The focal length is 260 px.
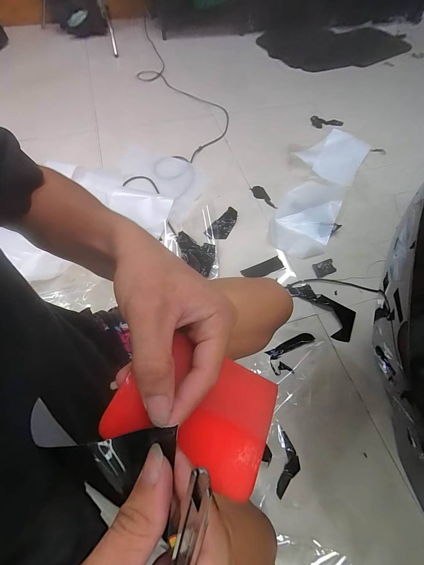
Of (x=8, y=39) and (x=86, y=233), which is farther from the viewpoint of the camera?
(x=8, y=39)

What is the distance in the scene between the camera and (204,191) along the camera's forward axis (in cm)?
110.4

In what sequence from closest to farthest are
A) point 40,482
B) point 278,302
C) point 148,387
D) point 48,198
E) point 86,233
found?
point 148,387 → point 86,233 → point 48,198 → point 40,482 → point 278,302

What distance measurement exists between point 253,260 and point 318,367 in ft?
1.352

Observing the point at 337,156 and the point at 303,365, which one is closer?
the point at 303,365

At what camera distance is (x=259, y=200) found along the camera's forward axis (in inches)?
42.36

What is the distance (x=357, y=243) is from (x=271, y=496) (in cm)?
87.6

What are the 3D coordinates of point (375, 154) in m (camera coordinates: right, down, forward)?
(0.790, -0.617, 1.250)

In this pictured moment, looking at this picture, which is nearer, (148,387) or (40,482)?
(148,387)

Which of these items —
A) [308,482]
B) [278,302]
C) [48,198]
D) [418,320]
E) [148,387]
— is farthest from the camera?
[418,320]

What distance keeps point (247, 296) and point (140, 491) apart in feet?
1.318

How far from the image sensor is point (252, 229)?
3.322ft

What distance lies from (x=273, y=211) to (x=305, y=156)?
0.353 m

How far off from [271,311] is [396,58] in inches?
91.78

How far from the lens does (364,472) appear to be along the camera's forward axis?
63.6cm

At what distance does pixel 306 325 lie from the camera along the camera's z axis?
2.645 ft

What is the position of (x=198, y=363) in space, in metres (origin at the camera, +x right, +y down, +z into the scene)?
(-0.009, 0.051, 0.163)

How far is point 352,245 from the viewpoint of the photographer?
3.249 ft

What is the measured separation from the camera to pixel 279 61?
67.28 inches

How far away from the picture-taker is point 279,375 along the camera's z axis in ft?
2.433

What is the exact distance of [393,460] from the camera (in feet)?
2.082

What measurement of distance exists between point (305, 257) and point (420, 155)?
82.6 centimetres

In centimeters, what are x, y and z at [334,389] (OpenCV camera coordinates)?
(34.4, 30.0, 72.4)
